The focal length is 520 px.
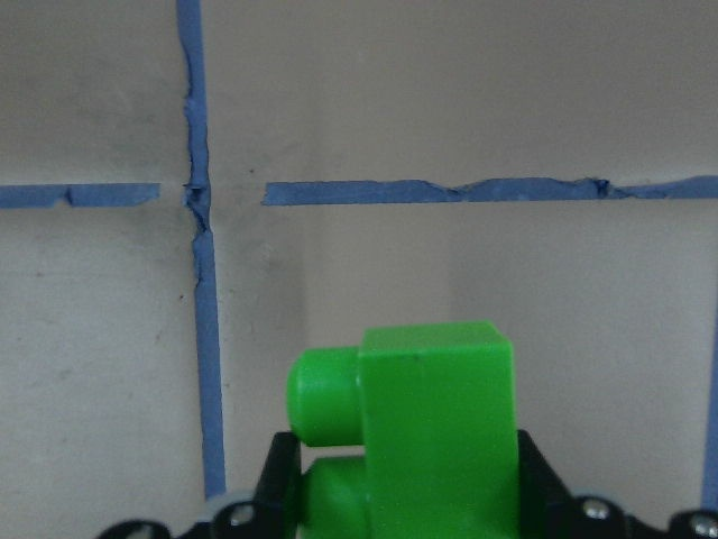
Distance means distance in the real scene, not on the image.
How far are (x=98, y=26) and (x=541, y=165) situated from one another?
0.200 meters

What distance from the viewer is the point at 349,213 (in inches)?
9.16

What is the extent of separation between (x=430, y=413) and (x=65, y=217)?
0.622 ft

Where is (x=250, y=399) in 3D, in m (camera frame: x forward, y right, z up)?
(0.243, -0.052, -0.060)

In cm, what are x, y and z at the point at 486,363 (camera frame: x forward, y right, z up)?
(12.9, 3.1, -2.3)

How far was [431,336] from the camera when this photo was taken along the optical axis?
144mm

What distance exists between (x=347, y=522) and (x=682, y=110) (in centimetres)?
22.0

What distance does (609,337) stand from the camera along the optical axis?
0.241m

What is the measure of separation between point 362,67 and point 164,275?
0.127 metres

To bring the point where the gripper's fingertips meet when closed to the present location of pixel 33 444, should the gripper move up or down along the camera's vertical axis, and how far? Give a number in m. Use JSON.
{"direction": "down", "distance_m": 0.025}

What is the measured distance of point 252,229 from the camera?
0.765 ft

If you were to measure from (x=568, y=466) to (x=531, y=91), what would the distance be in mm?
175

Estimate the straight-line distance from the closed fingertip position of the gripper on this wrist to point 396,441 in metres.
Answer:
0.033

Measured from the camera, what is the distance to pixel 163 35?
0.222 meters

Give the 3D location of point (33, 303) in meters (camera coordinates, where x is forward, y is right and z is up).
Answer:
(0.236, -0.149, -0.016)

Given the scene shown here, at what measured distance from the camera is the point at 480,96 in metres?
0.227

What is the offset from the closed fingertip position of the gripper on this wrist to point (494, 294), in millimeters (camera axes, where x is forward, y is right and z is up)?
(78, 49, 46)

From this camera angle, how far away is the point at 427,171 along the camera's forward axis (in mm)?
231

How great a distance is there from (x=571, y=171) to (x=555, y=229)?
27 mm

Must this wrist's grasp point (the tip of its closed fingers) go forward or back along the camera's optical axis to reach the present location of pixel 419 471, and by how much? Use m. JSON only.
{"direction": "back", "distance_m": 0.029}

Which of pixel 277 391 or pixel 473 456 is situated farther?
pixel 277 391

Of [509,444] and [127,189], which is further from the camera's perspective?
[127,189]

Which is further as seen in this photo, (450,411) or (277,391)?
(277,391)

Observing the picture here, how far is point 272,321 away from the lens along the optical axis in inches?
9.39

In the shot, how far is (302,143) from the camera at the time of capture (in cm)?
22.9
